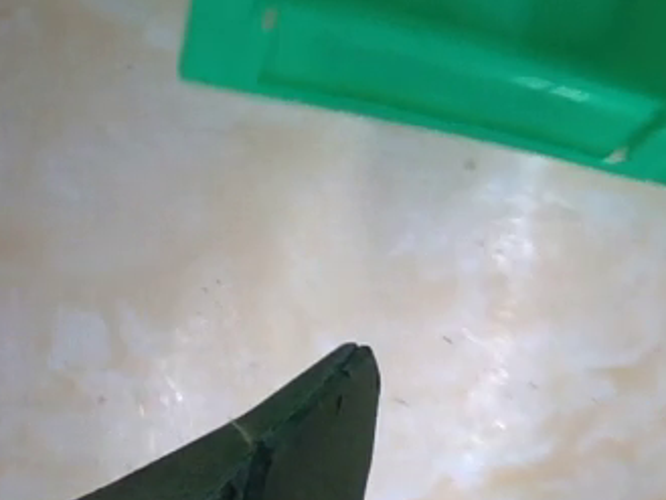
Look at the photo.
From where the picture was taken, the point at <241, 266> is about 23.8cm away.
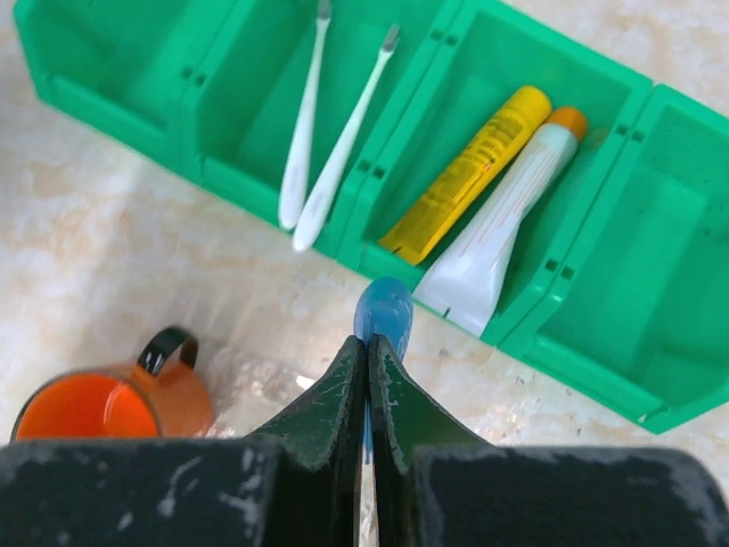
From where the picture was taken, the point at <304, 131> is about 32.9cm away.
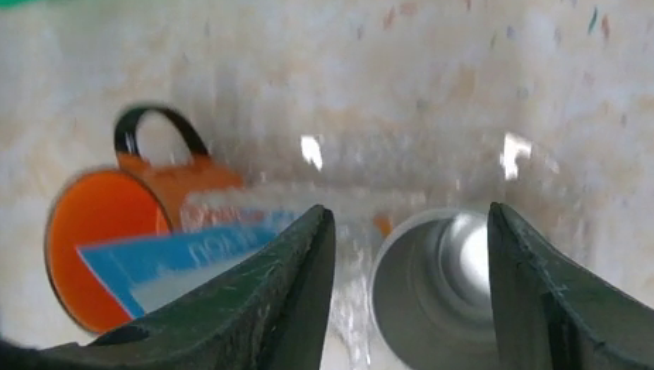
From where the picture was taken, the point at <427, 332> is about 30.1cm away.
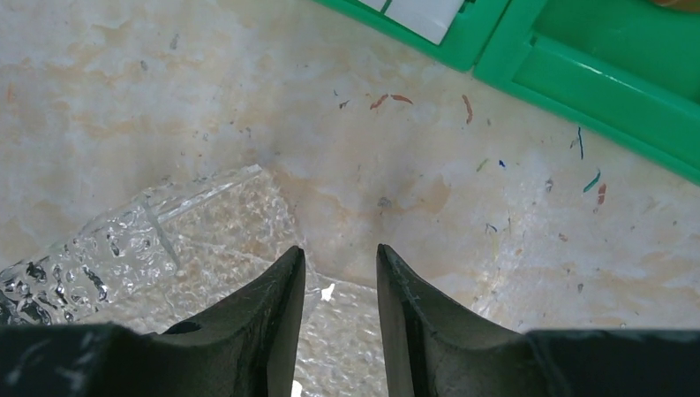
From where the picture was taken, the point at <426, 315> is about 8.2cm away.
